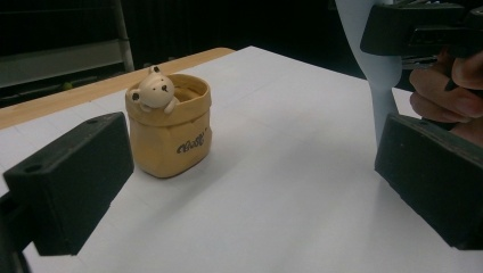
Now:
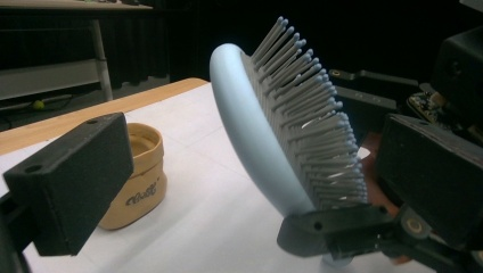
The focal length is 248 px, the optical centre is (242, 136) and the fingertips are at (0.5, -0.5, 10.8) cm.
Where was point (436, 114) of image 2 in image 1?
out of view
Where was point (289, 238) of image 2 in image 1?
[426, 107]
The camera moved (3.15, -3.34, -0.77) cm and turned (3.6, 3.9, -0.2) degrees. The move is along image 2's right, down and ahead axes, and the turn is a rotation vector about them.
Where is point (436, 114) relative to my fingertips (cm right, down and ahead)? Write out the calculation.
Same point in image 1: out of view, so can't triangulate
Depth ≈ 11.7 cm
Right of the camera ≈ 9.3 cm
Down from the camera ≈ -1.1 cm
Offset = (right, down, depth) − fingertips = (9.3, -1.1, 11.7) − (0.5, -0.5, 10.8) = (8.8, -0.6, 0.9) cm
Between the fingers? no
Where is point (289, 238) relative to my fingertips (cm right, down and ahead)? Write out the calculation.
Same point in image 1: (426, 107)
Lens distortion: small
With the camera's turn undone = (426, 107) rotated by (-3.6, -3.9, 0.2) degrees = (400, 124)
Disparity in y = 124 − 238 = -114 px
Pixels from centre = 124 − 136 = -12 px
Depth = (focal length × move down − pixels from centre × move ahead) ÷ disparity = (248 × (-3.34) − (-12) × (-0.77)) ÷ (-114) = (-828.32 − 9.24) ÷ (-114) = -837.56 ÷ (-114) = 7.3 cm
Right of the camera = (x − centre x) × depth ÷ focal length = (289 − 242) × 7.3 ÷ 248 = 1.4 cm
Down from the camera = (y − centre y) × depth ÷ focal length = (238 − 136) × 7.3 ÷ 248 = 3.0 cm
Offset = (right, down, depth) − fingertips = (1.4, 3.0, 7.3) − (0.5, -0.5, 10.8) = (0.9, 3.5, -3.5) cm
Between the fingers? no
